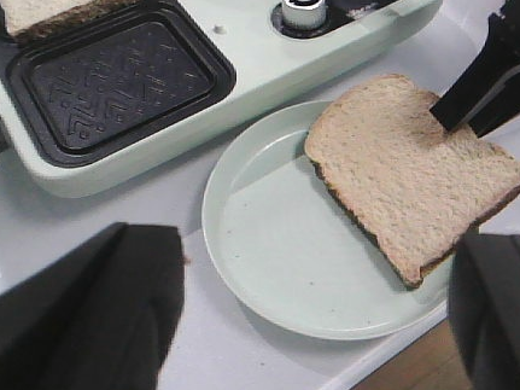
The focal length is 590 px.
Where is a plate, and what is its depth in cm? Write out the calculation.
Position in the image: (287, 258)
Edges: (236, 137), (383, 336)
Span in pixels = √((383 - 236)² + (336 - 137)²) = 247 px
True span ≈ 17.0 cm
Distance from the camera = focal length · true span / span in pixels = 590 · 17.0 / 247 = 40.6 cm
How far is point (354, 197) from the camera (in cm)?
40.1
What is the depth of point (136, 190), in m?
0.423
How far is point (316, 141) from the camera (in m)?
0.424
